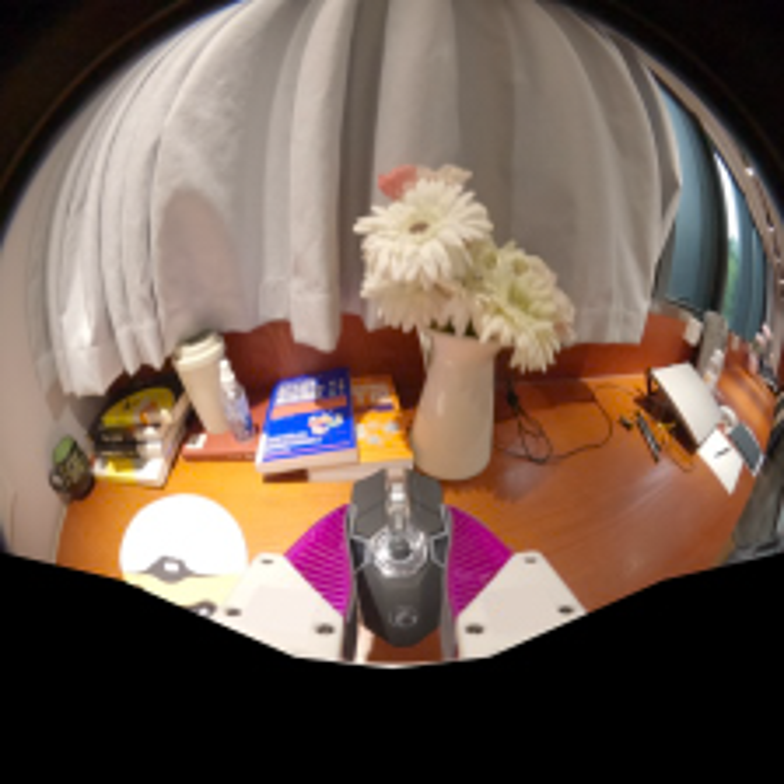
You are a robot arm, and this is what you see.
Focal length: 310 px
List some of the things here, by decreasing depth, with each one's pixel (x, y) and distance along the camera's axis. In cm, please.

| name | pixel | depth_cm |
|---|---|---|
| black cable | [530, 428] | 52.3 |
| blue book | [309, 421] | 44.8 |
| clear spray bottle | [236, 404] | 41.2 |
| white flower vase | [453, 428] | 39.5 |
| white paper cup | [197, 362] | 37.6 |
| white flower | [404, 306] | 29.4 |
| white flower | [523, 306] | 26.2 |
| white flower | [460, 309] | 25.7 |
| pink flower | [404, 176] | 25.5 |
| white flower | [421, 239] | 22.7 |

